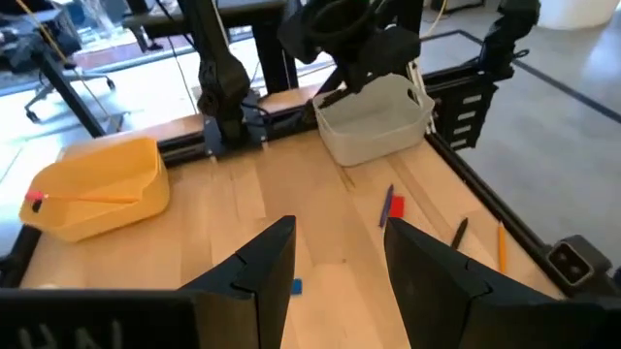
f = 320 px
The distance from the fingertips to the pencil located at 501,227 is 44cm.
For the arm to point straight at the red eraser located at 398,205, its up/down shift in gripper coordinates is 16cm down.
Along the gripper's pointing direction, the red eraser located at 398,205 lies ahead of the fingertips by 36cm.
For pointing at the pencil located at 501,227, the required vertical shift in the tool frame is down.
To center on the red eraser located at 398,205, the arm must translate right.
